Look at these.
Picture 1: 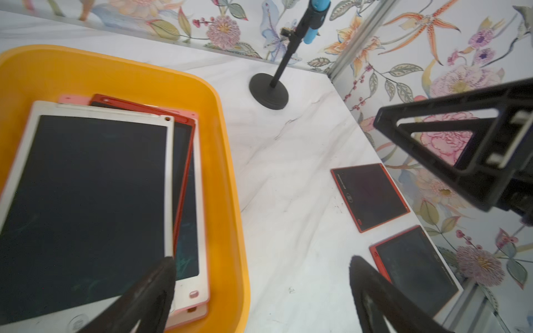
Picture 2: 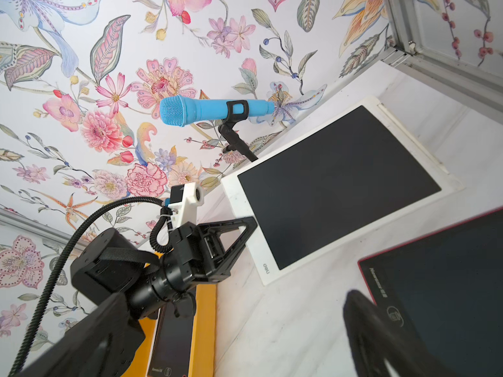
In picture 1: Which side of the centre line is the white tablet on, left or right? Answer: Left
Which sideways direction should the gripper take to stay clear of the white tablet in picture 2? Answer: Left
